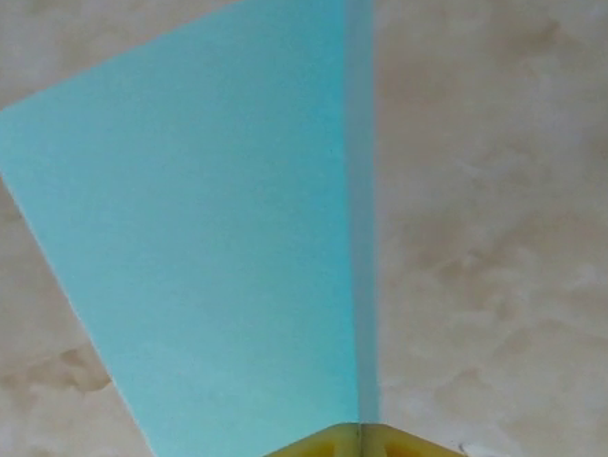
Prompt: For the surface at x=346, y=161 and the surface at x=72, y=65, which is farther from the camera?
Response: surface at x=72, y=65

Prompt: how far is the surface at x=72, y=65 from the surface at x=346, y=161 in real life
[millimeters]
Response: 133

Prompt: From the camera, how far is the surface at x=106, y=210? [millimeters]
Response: 244

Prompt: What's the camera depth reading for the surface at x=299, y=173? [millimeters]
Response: 219

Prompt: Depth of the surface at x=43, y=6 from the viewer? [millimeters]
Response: 257

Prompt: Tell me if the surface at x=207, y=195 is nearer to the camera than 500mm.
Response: Yes.

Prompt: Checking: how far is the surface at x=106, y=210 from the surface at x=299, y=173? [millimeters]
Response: 89

